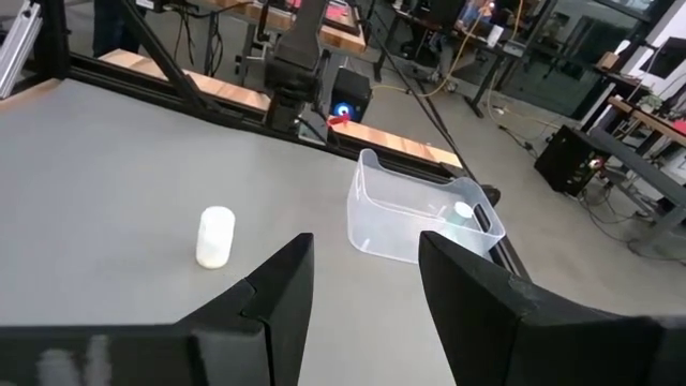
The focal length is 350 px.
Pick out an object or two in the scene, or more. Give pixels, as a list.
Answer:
- clear bin (422, 219)

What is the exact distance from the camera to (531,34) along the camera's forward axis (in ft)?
12.43

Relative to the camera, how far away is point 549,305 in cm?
6.1

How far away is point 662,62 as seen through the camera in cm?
306.9

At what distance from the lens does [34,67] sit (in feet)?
1.71

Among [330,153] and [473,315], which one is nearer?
[473,315]

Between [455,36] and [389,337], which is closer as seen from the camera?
[389,337]

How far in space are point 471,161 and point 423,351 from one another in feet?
9.54

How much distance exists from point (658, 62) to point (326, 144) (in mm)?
3959

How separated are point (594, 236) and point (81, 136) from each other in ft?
10.43

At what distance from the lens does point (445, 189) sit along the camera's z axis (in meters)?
0.55

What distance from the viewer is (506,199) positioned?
8.660 feet

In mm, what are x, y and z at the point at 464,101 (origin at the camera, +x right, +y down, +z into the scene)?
(1636, -1171, 4571)

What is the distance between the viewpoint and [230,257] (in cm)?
37.7

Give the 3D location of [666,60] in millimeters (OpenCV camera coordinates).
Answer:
(2883, -1145, 3046)

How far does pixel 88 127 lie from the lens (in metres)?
0.47

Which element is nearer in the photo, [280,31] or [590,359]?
[590,359]

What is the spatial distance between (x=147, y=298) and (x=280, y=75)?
1.197 feet
